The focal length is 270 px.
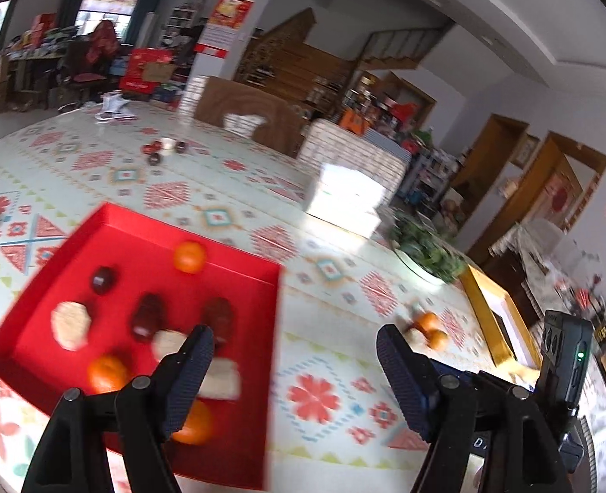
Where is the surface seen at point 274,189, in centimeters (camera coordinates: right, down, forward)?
(-5.9, -11.7, 53.8)

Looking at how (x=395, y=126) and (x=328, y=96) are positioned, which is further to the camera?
(x=328, y=96)

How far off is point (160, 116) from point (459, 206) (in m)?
3.816

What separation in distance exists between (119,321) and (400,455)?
313 millimetres

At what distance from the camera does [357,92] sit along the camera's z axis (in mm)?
2582

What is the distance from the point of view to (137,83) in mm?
1902

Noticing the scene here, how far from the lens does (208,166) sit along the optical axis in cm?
50.1

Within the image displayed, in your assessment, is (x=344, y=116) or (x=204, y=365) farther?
(x=344, y=116)

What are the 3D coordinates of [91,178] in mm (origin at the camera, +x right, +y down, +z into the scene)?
(-338, -114, 317)

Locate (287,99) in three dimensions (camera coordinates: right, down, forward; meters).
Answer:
(-0.196, -1.992, 3.211)

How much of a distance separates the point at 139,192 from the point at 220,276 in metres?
0.203

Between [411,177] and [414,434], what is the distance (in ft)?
13.722

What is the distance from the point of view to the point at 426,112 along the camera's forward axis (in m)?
4.079

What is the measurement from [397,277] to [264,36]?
364.4 centimetres

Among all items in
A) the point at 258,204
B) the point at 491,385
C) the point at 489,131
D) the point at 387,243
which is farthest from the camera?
the point at 489,131

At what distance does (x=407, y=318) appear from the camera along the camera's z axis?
0.397 meters

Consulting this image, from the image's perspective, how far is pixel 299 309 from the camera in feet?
1.031

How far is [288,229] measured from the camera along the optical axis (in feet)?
1.458

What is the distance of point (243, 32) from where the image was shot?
6.378 feet

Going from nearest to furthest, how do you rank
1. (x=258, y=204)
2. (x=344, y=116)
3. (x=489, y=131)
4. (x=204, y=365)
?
(x=204, y=365) → (x=258, y=204) → (x=344, y=116) → (x=489, y=131)

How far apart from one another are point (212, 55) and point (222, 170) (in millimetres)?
2345

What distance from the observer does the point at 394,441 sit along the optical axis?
21.6 cm

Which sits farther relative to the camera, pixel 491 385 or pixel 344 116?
pixel 344 116
